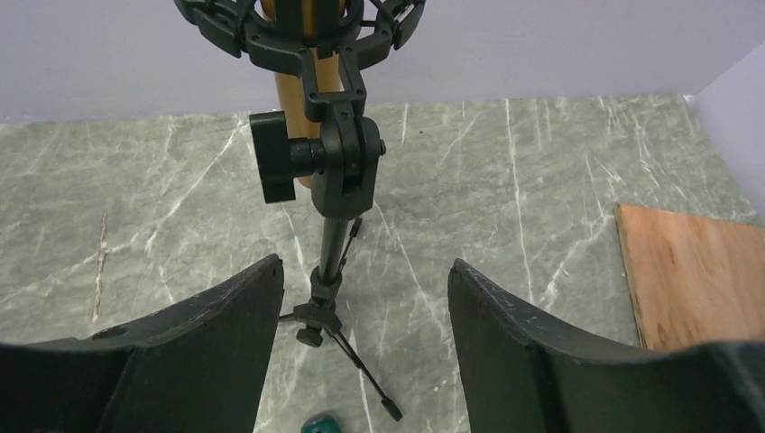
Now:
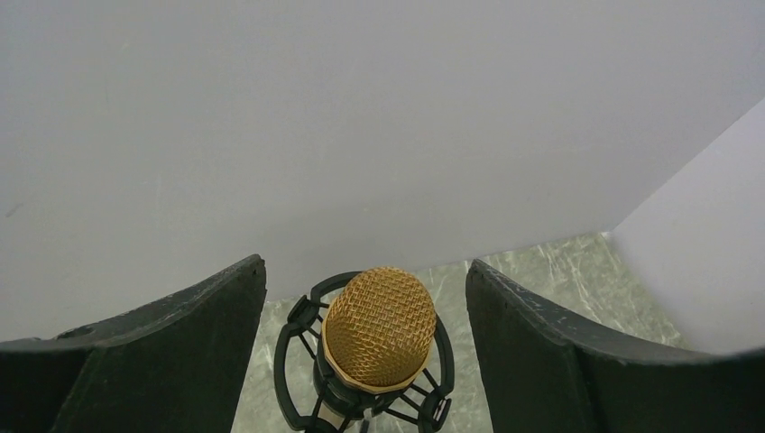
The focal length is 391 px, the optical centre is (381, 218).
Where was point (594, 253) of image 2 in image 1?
[668, 115]
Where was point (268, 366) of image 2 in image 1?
hidden
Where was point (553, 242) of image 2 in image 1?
[618, 95]
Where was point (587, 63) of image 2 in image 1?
out of view
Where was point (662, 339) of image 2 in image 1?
[732, 215]
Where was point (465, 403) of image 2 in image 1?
[481, 239]
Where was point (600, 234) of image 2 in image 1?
[680, 96]
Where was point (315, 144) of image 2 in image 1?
out of view
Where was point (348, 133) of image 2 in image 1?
out of view
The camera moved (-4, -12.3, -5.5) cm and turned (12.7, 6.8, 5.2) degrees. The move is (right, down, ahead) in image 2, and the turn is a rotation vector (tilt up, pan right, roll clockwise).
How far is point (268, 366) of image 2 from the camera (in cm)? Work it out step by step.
In image 1: hidden, so can't triangulate
Depth by eye ~ 47.0 cm
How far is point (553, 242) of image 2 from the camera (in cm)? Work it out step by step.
In image 1: (618, 95)
Lens distortion: small
Corrected for the turn = (618, 95) rotated by (-12.7, -6.8, -5.2) degrees = (543, 173)
Disparity in y = 173 - 242 = -69 px
Pixels from centre = 173 - 218 = -45 px
Depth = (focal length * move down - pixels from centre * move ahead) / disparity = (391 * (-12.3) - (-45) * (-5.5)) / (-69) = (-4809.3 - 247.5) / (-69) = -5056.8 / (-69) = 73.3 cm
